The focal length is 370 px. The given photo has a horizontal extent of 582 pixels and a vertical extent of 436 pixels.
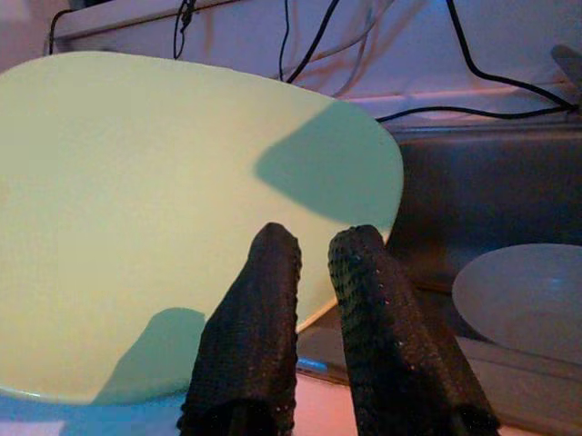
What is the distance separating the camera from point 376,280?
0.236 ft

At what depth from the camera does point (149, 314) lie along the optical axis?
4.96 inches

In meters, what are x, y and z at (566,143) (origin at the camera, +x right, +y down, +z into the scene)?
(0.303, -0.077, 0.399)

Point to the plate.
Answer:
(163, 201)

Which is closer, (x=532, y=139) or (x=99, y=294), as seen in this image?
(x=99, y=294)

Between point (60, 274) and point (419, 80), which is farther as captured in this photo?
point (419, 80)

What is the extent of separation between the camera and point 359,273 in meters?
0.077

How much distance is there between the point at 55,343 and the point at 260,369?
0.091m

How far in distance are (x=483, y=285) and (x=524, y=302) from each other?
0.042 meters

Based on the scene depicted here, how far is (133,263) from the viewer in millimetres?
141

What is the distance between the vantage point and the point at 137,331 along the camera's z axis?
0.395 feet

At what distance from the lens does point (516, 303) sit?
38.8cm

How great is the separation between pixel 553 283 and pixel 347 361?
409 mm

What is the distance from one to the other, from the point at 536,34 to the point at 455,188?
198 millimetres

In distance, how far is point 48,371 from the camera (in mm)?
107

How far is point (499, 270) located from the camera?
420 millimetres

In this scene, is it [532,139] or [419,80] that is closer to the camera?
[532,139]

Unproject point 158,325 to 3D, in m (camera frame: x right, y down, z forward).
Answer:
(-0.044, 0.037, 0.121)
